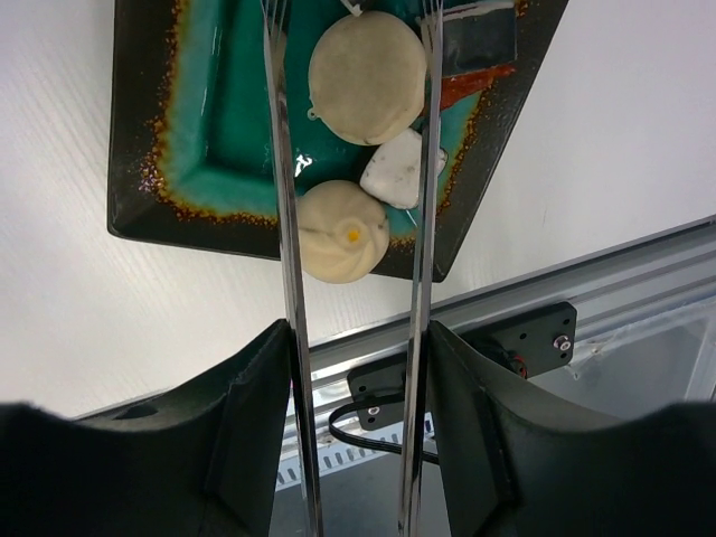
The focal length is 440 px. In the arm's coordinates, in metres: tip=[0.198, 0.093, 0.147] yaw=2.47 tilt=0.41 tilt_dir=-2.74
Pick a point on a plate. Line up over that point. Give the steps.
Plate: pixel (190, 145)
Spot straight below the gripper: (321, 221)
Offset right in the image ≈ -0.063 m
Offset up in the image ≈ 0.037 m
Image right, in the arm's axes = (cos(yaw), sin(yaw)) = (cos(2.47), sin(2.47)) = (-0.783, 0.622)
Image up, in the arm's axes = (-sin(yaw), cos(yaw)) = (-0.622, -0.783)
Move = offset right * image right + offset up * image up = -0.063 * (-0.783, 0.622) + 0.037 * (-0.622, -0.783) = (0.026, -0.068) m
New position = tip + move = (0.198, 0.093) + (0.026, -0.068) = (0.224, 0.025) m
Length of the move = sqrt(0.026^2 + (-0.068)^2) = 0.073 m
Lined up before the move (within 0.02 m)? 0.073 >= 0.02, so no
